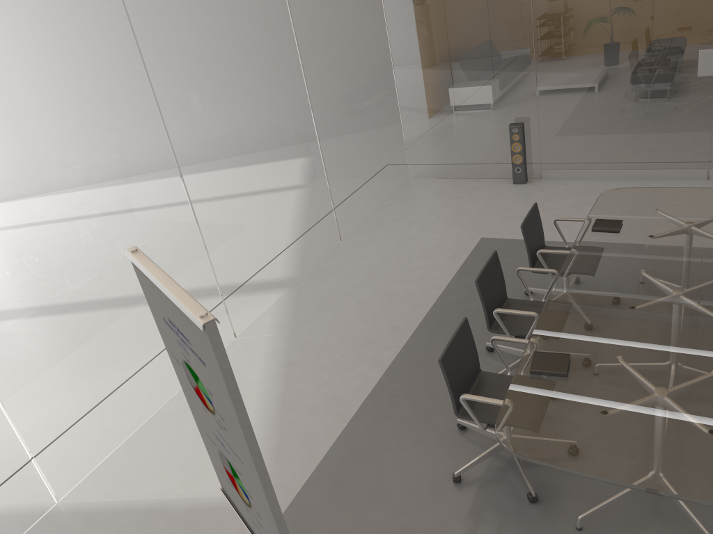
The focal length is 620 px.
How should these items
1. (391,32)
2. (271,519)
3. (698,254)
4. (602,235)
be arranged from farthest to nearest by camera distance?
1. (391,32)
2. (602,235)
3. (698,254)
4. (271,519)

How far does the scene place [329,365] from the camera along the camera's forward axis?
15.7 feet

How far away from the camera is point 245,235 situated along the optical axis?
213 inches

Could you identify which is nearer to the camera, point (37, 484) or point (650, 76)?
point (37, 484)

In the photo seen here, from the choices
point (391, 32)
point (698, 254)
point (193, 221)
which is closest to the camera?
point (698, 254)

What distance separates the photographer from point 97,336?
4.17 m

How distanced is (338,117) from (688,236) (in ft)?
12.2

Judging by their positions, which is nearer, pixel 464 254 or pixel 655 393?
pixel 655 393

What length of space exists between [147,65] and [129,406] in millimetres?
2438

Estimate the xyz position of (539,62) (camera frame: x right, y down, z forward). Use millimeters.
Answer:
(1968, -2208, 6649)

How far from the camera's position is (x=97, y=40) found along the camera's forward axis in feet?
13.1

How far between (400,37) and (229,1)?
279cm

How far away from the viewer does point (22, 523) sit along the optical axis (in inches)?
150

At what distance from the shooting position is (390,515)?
342cm

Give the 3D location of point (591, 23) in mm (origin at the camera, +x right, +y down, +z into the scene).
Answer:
(2371, -2456, 6231)

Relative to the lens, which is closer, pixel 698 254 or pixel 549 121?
pixel 698 254

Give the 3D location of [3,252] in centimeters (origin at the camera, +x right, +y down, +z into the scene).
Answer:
(-205, -9, 358)

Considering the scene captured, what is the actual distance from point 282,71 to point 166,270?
222 centimetres

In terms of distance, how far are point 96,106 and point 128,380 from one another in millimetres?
1905

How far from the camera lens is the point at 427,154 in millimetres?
7841

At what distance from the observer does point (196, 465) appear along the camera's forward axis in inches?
160

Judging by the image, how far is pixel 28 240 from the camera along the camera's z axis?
12.1ft

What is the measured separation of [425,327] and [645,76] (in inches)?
142
